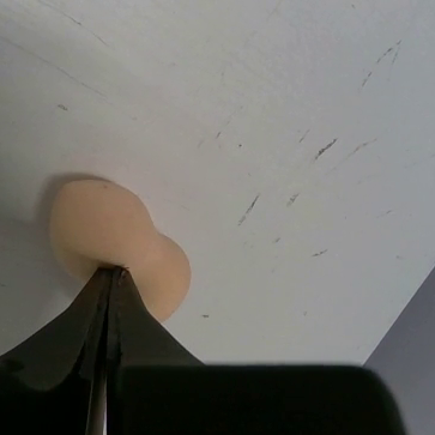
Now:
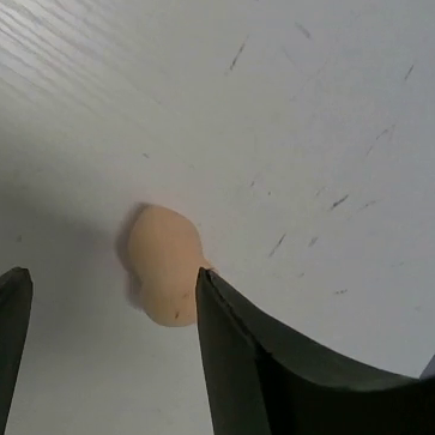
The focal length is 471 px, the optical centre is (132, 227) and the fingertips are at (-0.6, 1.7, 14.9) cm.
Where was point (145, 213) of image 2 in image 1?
[67, 192]
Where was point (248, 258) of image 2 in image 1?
[214, 227]
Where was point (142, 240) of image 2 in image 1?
[63, 225]
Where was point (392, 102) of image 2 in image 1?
[400, 9]
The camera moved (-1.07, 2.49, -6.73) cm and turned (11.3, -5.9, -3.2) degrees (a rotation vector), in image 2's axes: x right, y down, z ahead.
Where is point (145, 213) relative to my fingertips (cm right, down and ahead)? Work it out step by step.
Match in image 1: (67, 192)
Lens distortion: small
Without the rotation = (67, 192) rotated by (-11.3, 5.9, 3.2) degrees = (115, 283)
Shift in y = 283 − 213 = 70 px
Pixels from centre = 283 − 227 = 56 px
Depth = (focal length × move down − pixels from centre × move ahead) ÷ shift = (471 × 2.49 − 56 × (-6.73)) ÷ 70 = (1172.79 − (-376.88)) ÷ 70 = 1549.67 ÷ 70 = 22.1 cm
Right of the camera = (x − centre x) × depth ÷ focal length = (145 − 132) × 22.1 ÷ 471 = 0.6 cm
Down from the camera = (y − centre y) × depth ÷ focal length = (213 − 227) × 22.1 ÷ 471 = -0.7 cm
From the fingertips = (right, down, depth) − fingertips = (0.6, -0.7, 22.1) − (-0.6, 1.7, 14.9) = (1.2, -2.4, 7.2) cm
Between the fingers? no
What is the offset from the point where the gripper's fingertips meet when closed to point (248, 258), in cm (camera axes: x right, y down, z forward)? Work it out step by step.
Match in image 1: (214, 227)
Lens distortion: small
Without the rotation = (214, 227) rotated by (-11.3, 5.9, 3.2) degrees = (265, 329)
Shift in y = 329 − 258 = 71 px
Pixels from centre = 329 − 227 = 102 px
Depth = (focal length × move down − pixels from centre × move ahead) ÷ shift = (471 × 2.49 − 102 × (-6.73)) ÷ 71 = (1172.79 − (-686.46)) ÷ 71 = 1859.25 ÷ 71 = 26.2 cm
Right of the camera = (x − centre x) × depth ÷ focal length = (248 − 132) × 26.2 ÷ 471 = 6.5 cm
Down from the camera = (y − centre y) × depth ÷ focal length = (258 − 227) × 26.2 ÷ 471 = 1.7 cm
From the fingertips = (right, down, depth) − fingertips = (6.5, 1.7, 26.2) − (-0.6, 1.7, 14.9) = (7.1, 0.0, 11.3) cm
Between the fingers? no
